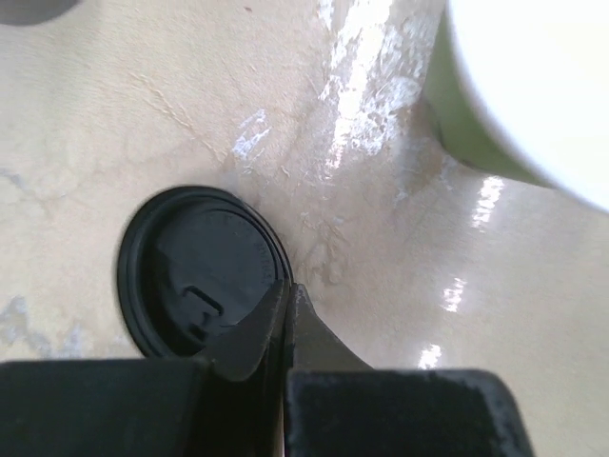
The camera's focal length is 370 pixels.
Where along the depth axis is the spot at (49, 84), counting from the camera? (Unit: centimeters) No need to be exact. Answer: 19 cm.
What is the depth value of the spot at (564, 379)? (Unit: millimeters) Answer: 173 mm.
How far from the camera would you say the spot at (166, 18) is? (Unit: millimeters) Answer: 176 mm.
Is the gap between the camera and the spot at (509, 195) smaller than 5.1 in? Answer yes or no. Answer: No.
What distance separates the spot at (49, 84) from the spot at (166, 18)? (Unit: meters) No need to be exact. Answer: 0.07 m.
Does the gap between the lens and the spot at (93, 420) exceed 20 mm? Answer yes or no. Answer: Yes.
